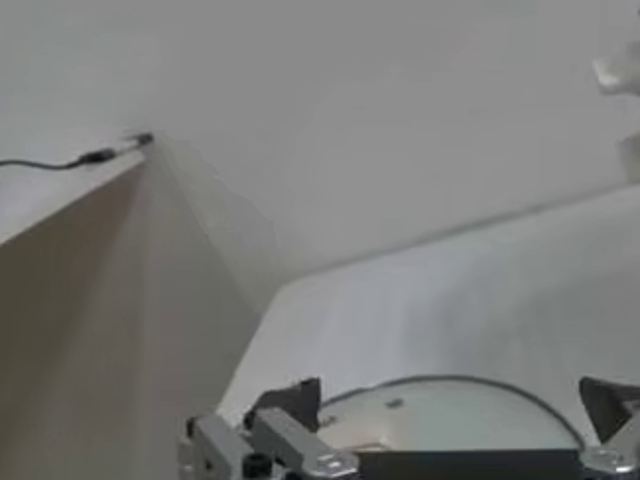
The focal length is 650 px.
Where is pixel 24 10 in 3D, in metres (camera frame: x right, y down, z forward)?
(-0.315, -0.248, 0.751)

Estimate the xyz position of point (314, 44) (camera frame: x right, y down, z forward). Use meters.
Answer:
(-0.004, -0.211, 0.705)

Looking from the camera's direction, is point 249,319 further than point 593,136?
Yes

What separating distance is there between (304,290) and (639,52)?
1.555 feet

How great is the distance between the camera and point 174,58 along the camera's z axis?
740 millimetres

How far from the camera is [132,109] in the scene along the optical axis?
2.525 feet

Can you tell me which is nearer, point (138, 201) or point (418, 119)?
point (418, 119)

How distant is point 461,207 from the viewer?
74.0cm

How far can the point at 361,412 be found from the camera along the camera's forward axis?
47.4 centimetres

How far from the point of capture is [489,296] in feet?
1.903

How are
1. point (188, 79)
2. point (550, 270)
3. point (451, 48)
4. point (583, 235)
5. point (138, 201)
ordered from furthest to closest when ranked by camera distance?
point (138, 201) → point (188, 79) → point (451, 48) → point (583, 235) → point (550, 270)

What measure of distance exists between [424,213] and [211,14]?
0.318 meters

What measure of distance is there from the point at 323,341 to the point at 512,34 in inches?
14.69

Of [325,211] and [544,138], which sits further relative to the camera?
[325,211]

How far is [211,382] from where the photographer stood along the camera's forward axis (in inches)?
35.01

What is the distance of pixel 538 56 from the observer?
664 mm

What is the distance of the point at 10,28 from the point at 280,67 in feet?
0.982

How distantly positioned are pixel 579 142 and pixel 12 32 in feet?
2.094

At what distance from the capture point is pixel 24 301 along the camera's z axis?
89.2 cm

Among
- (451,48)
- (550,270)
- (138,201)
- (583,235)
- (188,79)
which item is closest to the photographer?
(550,270)

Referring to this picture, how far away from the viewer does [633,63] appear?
14.35 inches

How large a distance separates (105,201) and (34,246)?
117mm

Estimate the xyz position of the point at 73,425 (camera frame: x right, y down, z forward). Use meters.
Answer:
(-0.335, 0.258, 0.954)
